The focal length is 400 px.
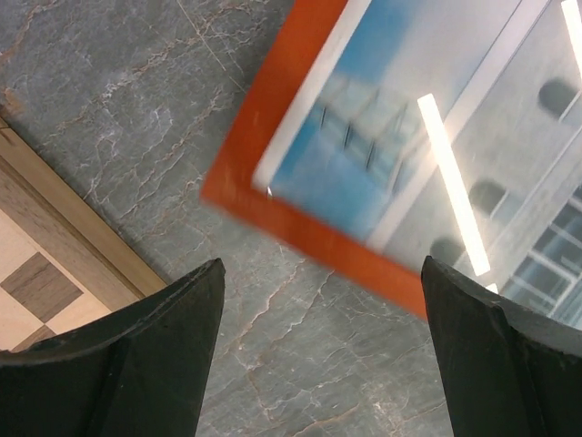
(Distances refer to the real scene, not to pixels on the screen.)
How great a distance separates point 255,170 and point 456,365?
0.140 m

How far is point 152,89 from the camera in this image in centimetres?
20.9

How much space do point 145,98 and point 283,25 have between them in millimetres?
80

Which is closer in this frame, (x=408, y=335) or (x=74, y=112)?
(x=74, y=112)

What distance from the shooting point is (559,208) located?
0.208 metres

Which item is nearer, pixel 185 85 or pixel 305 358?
pixel 185 85

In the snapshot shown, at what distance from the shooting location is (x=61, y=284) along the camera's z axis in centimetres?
21.7

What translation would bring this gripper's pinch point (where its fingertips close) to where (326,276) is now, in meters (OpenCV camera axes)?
(0.009, 0.016, 0.086)

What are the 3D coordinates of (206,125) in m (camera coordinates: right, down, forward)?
(-0.044, -0.049, 0.213)

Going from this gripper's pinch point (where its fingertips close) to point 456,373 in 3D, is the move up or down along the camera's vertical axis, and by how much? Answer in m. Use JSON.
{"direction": "down", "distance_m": 0.026}

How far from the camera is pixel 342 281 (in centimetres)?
23.5

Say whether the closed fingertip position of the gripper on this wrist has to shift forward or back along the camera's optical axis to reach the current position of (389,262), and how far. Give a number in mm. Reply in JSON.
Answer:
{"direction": "forward", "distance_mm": 74}

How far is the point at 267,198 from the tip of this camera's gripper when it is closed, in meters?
0.078

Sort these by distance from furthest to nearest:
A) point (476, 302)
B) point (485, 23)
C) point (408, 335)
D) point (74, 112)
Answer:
point (408, 335), point (74, 112), point (485, 23), point (476, 302)

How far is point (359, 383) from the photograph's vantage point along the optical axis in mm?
256

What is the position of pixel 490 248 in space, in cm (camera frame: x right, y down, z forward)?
(11.6, 1.7, 21.7)

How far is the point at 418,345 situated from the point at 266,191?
0.138m

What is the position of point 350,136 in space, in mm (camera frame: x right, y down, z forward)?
(31, -43, 204)

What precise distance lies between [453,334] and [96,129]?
200 mm

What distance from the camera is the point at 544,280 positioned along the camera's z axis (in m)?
0.221

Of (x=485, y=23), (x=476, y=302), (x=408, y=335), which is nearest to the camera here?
(x=476, y=302)

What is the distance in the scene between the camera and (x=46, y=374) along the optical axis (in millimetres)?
56

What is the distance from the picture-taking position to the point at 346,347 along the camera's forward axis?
249mm

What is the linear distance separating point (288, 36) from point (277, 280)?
5.26 inches

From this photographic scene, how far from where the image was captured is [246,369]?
0.257 metres

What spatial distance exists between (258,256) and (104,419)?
0.539 feet
